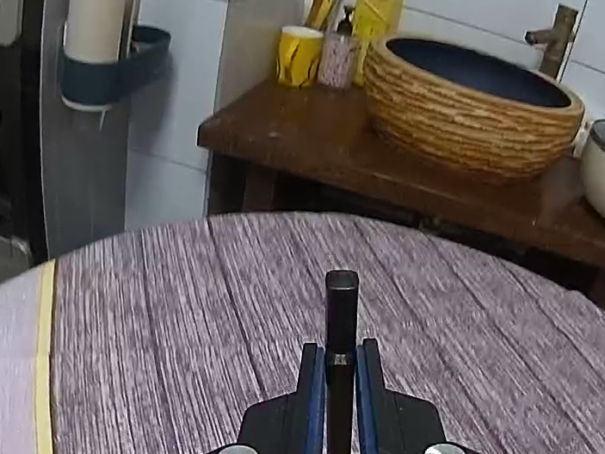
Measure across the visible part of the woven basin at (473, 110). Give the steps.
Actual span ≈ 34.1 cm
Opposite edges: (365, 70), (569, 147)
Span in the image = √((569 − 365)² + (147 − 70)²) = 218 px
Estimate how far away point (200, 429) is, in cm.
34.0
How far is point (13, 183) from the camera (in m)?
0.658
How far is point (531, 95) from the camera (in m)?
0.932
